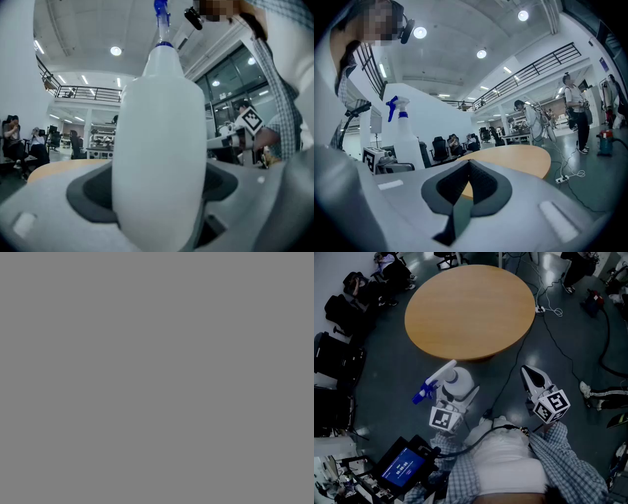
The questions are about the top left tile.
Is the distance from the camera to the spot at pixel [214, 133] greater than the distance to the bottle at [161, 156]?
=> yes
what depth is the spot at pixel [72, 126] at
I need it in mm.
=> That's 4884 mm.
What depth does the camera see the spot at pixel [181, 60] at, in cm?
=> 387.8 cm or so.
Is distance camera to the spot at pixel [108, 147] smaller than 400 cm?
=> yes
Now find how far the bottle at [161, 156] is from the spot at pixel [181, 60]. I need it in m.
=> Looks like 5.451 m.
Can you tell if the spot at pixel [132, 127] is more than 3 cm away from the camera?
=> yes
